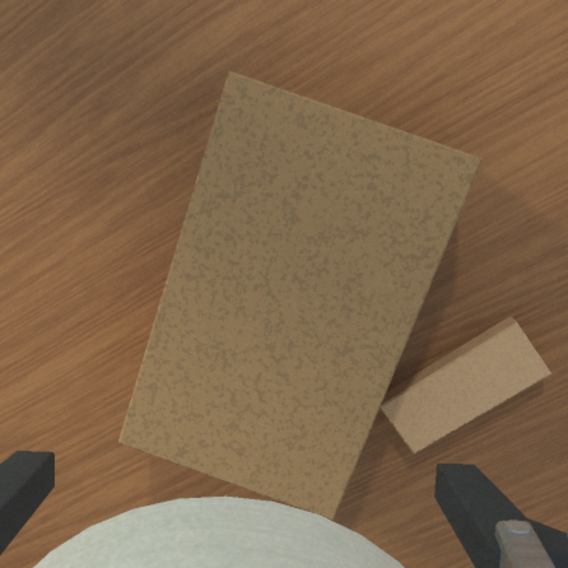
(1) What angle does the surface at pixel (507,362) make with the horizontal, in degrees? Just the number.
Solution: 0
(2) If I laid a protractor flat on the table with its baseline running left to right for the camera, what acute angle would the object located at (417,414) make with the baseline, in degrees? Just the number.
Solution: 36
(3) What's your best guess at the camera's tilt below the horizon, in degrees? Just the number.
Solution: 77
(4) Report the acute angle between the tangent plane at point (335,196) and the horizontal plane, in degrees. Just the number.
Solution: 0
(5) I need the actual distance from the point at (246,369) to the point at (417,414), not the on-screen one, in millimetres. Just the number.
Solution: 86
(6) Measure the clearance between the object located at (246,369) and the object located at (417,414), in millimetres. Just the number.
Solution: 7
